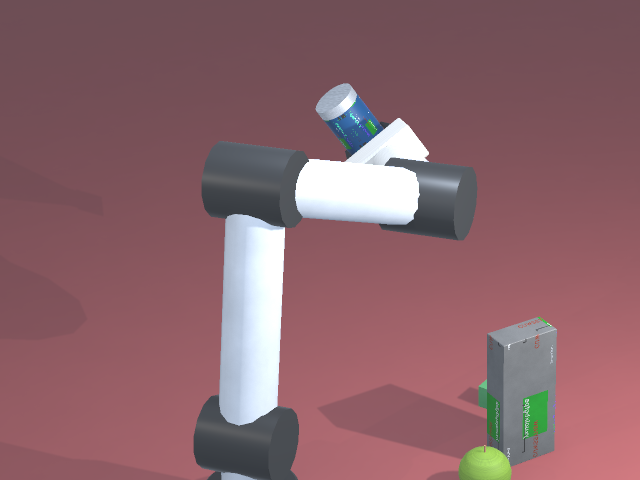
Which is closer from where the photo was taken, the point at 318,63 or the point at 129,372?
the point at 129,372

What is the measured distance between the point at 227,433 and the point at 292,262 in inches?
29.47

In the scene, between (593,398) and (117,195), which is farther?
(117,195)

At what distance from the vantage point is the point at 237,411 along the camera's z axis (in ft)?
6.801

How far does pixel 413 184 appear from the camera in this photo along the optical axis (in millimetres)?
2087

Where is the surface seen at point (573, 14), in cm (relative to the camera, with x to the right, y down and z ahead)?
(60.3, -53.6, 386.1)

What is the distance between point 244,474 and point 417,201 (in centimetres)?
41.6

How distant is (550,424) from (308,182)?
1.657 ft

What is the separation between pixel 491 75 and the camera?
139.09 inches

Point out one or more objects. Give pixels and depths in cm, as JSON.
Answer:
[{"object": "box", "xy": [522, 390], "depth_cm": 217.6}]

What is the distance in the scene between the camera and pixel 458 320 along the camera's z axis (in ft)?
8.489

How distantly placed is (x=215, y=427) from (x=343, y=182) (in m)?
0.356

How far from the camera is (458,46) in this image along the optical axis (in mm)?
3704

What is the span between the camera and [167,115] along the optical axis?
3.417 meters

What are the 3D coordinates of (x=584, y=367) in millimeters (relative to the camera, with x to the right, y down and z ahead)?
(398, 192, 2443)

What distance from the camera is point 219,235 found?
2.899 m

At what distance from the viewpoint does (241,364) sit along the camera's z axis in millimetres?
2057

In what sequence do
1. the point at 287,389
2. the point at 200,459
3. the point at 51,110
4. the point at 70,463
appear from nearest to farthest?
the point at 200,459
the point at 70,463
the point at 287,389
the point at 51,110
